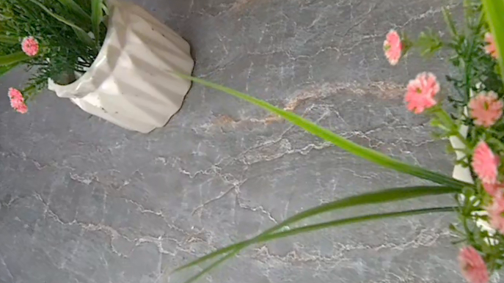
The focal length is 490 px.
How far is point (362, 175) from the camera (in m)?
0.313
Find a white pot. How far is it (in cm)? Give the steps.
Pixel: (130, 88)
Opposite edges: (98, 116), (166, 26)
Span in the image = sqrt((166 - 98)^2 + (116 - 26)^2) = 113 px
Actual span: about 8.6 cm
Distance = focal length * actual span / span in the image = 490 * 8.6 / 113 = 37.3 cm
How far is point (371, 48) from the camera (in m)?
0.336
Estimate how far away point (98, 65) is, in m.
0.356
